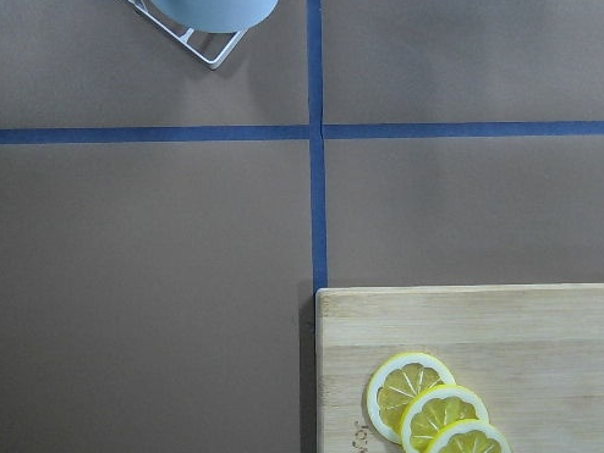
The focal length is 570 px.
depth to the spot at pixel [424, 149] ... 393 mm.
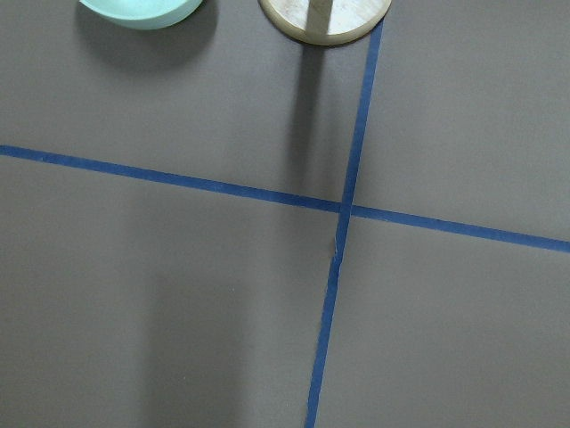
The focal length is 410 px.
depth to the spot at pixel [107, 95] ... 388 mm.
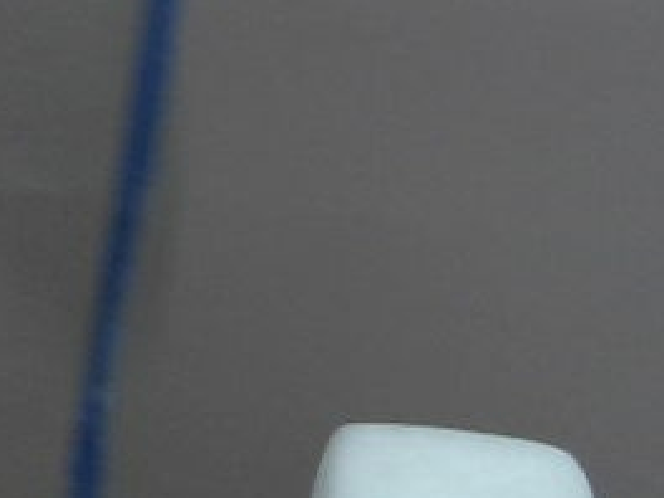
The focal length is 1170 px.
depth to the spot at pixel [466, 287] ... 302 mm.
